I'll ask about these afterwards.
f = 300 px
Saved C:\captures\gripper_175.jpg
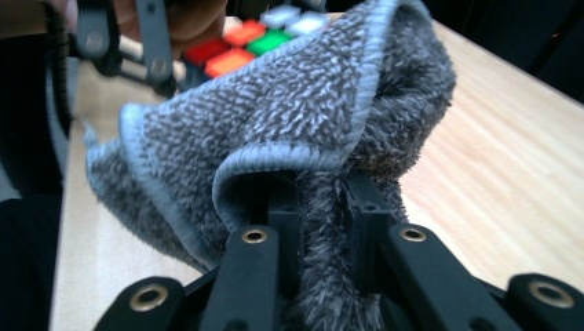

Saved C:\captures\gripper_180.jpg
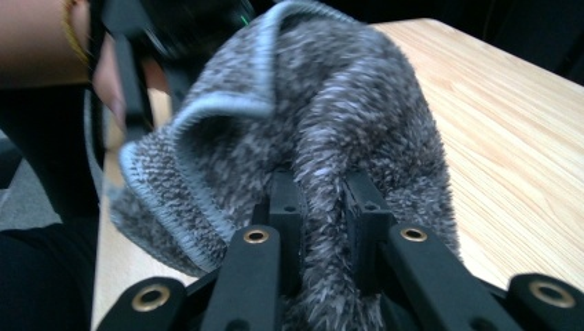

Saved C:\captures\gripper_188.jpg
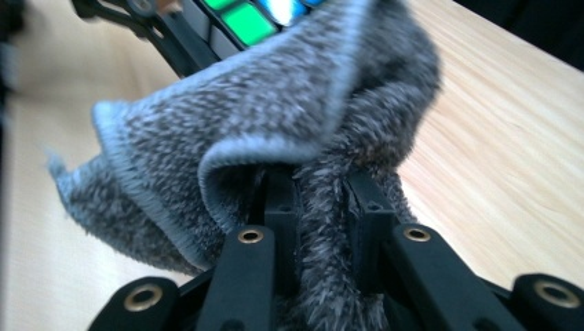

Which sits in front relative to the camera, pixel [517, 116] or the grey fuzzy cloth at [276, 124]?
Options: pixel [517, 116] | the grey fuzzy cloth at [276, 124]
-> the grey fuzzy cloth at [276, 124]
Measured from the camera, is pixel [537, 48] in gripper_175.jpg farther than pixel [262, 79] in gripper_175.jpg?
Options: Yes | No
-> Yes
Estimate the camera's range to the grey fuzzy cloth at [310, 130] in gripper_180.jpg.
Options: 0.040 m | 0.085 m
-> 0.085 m
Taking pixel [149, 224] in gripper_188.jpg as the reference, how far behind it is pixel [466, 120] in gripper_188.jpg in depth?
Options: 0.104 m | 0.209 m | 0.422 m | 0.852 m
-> 0.209 m
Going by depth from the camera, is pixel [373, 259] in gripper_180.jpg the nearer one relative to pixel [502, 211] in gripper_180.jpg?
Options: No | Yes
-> Yes
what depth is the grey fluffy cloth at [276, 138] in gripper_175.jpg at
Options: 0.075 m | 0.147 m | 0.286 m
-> 0.075 m
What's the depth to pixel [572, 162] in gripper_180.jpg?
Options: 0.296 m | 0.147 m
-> 0.296 m
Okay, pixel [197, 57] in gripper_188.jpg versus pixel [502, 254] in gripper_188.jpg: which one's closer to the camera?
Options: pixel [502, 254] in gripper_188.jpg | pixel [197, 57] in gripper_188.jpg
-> pixel [197, 57] in gripper_188.jpg
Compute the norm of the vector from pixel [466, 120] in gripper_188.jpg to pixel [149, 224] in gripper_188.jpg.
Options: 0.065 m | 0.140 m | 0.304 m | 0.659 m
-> 0.304 m
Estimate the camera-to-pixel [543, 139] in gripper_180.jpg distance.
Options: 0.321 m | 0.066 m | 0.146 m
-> 0.321 m
